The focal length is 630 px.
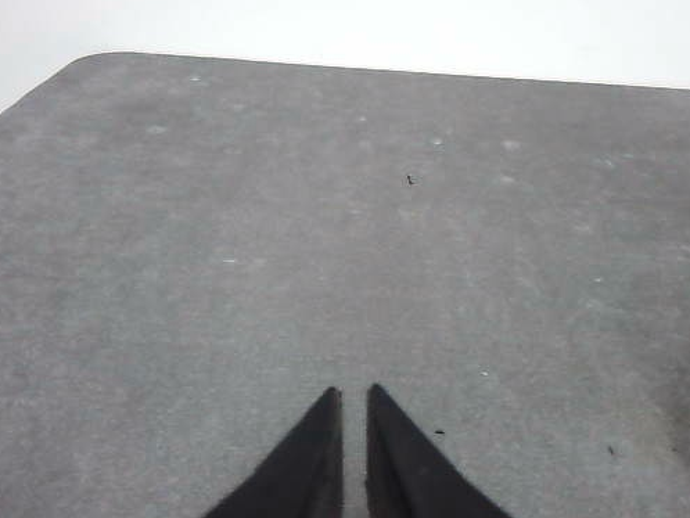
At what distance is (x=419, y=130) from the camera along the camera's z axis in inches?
22.04

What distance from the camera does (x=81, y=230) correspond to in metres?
0.391

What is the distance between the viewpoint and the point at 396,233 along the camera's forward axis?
408 mm

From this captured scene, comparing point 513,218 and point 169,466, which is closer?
point 169,466

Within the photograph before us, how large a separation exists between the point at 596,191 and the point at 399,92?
24.9 centimetres

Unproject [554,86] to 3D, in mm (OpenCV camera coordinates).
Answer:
(231, -190, 689)

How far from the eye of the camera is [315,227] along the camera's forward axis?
0.409 metres

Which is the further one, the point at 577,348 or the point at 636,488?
the point at 577,348

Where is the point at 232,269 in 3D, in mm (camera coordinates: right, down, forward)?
(-65, 6, 365)

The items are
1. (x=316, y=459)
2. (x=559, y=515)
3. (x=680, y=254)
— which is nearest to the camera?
(x=316, y=459)

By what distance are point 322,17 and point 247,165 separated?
27.4 centimetres

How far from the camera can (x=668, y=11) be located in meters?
0.664

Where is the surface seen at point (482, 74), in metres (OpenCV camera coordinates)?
(0.155, -0.209, 0.707)

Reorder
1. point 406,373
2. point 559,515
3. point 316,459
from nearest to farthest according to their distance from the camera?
point 316,459 < point 559,515 < point 406,373

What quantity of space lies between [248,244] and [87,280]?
0.093 metres

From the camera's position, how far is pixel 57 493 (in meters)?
0.238

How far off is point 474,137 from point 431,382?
31.6 centimetres

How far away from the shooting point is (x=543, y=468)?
258 mm

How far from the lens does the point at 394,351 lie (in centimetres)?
31.3

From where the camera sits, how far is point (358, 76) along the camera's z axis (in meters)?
0.683

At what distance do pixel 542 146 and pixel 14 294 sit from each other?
0.422m

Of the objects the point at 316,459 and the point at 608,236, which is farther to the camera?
the point at 608,236

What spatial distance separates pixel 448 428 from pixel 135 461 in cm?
12.9
